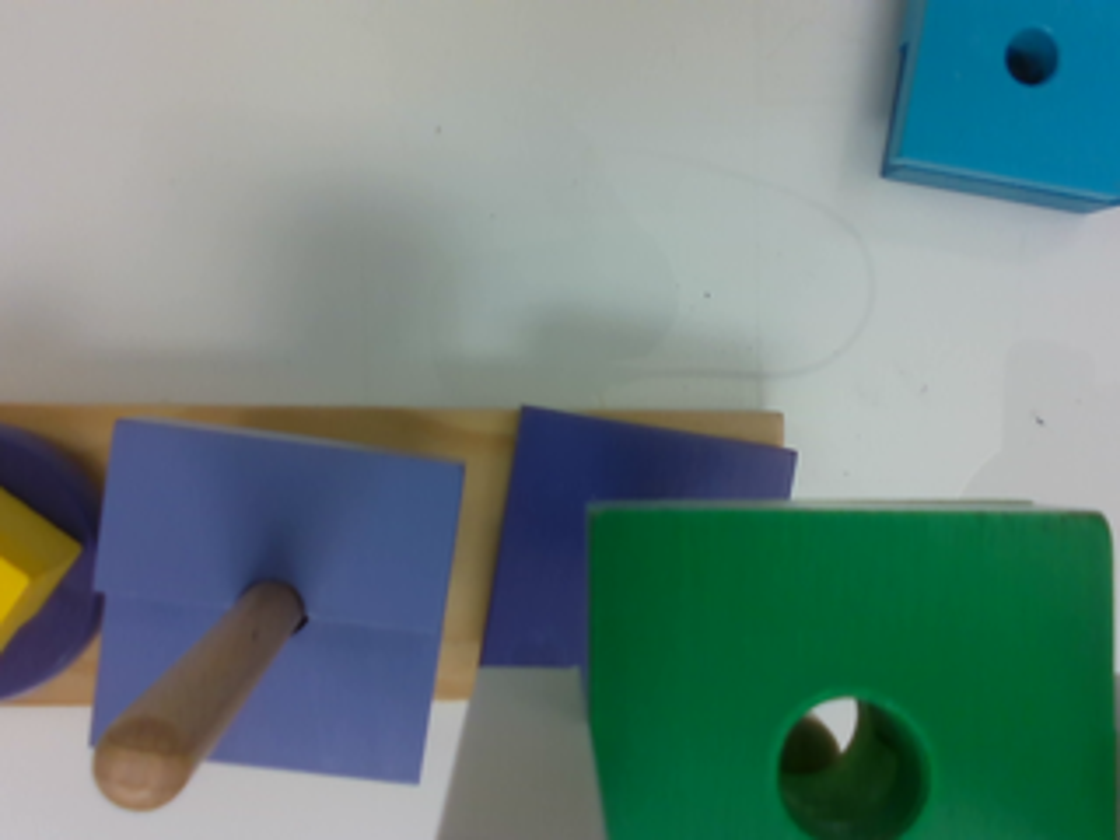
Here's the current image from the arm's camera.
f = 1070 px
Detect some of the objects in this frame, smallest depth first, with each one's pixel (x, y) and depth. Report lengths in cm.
- purple square block: [194, 516], 23.9 cm
- blue block: [337, 698], 25.0 cm
- yellow block: [36, 554], 26.6 cm
- purple round block: [33, 470], 28.5 cm
- purple square block: [565, 463], 30.1 cm
- wooden peg board: [481, 439], 31.4 cm
- blue block: [1002, 99], 31.5 cm

